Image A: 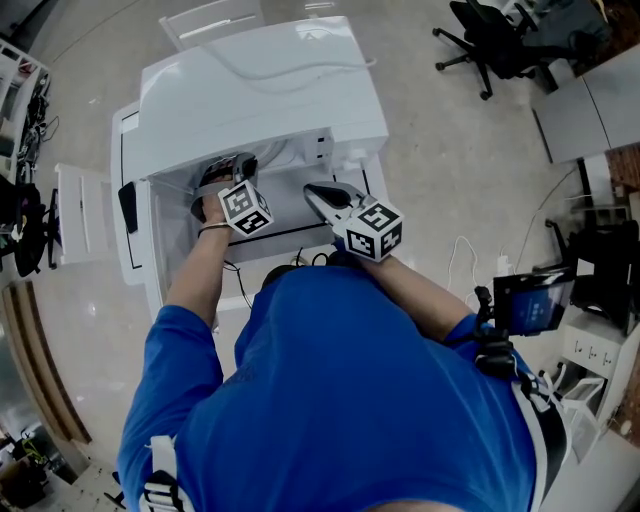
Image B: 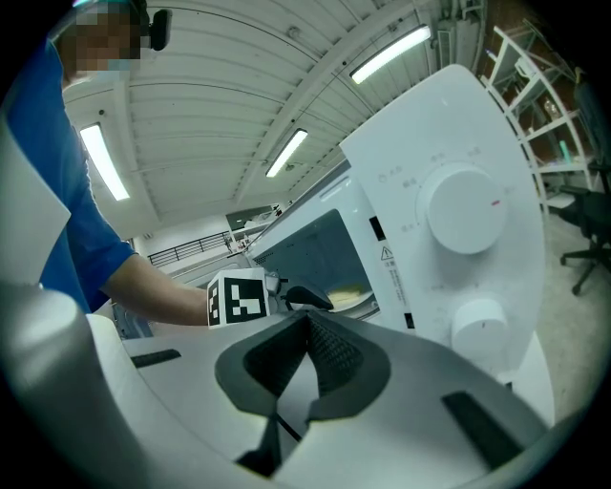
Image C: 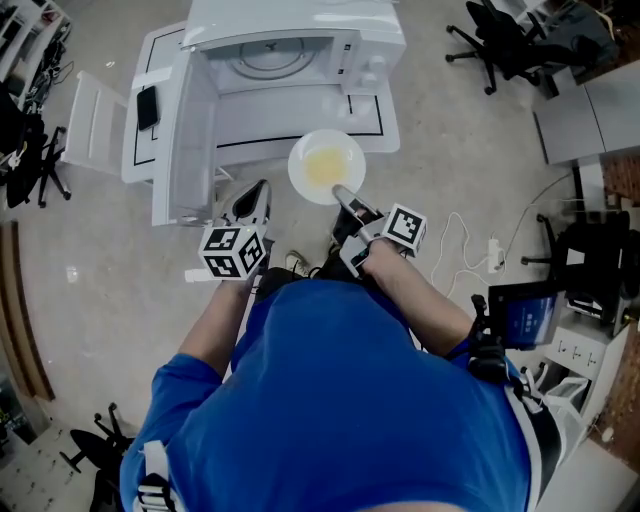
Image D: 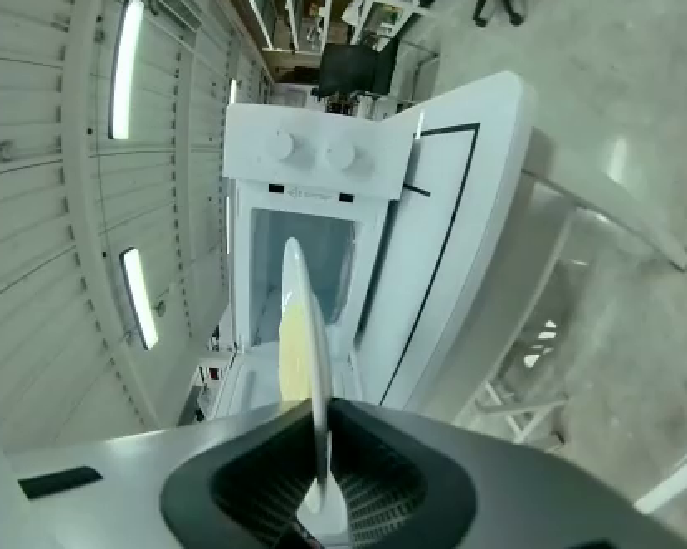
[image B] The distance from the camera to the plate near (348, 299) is 28 cm.
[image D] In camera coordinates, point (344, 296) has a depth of 47 cm.
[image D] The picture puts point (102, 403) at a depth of 180 cm.
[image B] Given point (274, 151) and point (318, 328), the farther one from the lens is point (274, 151).
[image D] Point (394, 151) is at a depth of 31 cm.
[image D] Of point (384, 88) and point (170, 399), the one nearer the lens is point (384, 88).
